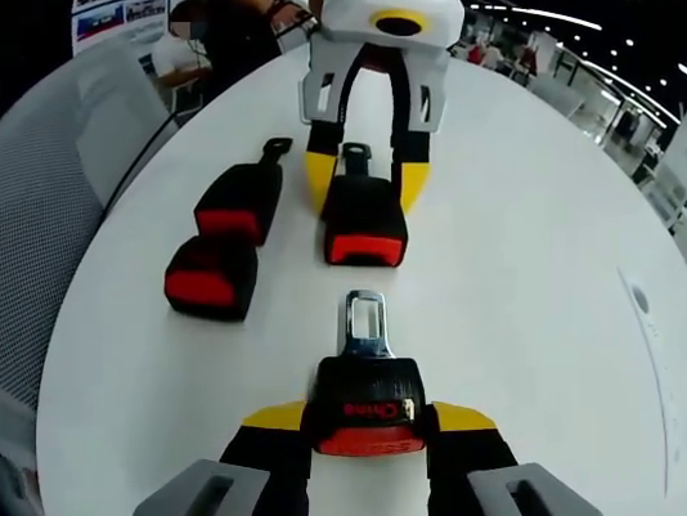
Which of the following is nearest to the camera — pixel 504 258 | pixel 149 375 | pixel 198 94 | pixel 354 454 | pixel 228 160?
pixel 354 454

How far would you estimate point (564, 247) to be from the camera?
0.218 metres

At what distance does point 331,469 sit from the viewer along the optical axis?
10.3 cm

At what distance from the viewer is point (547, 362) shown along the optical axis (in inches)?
5.56

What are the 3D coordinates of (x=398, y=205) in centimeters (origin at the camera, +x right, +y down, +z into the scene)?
(3.7, -3.6, 18.0)

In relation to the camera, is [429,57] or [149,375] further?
[429,57]

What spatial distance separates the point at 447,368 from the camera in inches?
5.50

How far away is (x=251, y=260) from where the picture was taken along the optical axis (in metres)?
0.149

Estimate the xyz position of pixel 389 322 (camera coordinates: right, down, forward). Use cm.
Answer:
(2.7, 3.8, 15.6)

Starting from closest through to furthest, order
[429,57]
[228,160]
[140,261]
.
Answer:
[429,57] < [140,261] < [228,160]

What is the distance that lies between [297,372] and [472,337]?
0.353 feet

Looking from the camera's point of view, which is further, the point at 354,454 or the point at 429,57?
the point at 429,57

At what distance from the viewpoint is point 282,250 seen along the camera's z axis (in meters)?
0.184

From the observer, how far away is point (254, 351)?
0.455 feet

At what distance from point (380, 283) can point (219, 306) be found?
99 mm

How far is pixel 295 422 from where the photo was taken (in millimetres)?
81

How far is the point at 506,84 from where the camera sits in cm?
90.5

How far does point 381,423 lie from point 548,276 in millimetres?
199

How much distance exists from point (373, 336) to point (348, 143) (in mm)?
205

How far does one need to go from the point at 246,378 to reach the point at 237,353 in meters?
0.016

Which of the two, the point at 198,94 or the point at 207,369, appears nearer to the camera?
the point at 207,369

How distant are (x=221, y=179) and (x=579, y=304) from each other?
0.315 metres

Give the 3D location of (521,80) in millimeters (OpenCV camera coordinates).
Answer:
(2554, -2700, 2752)
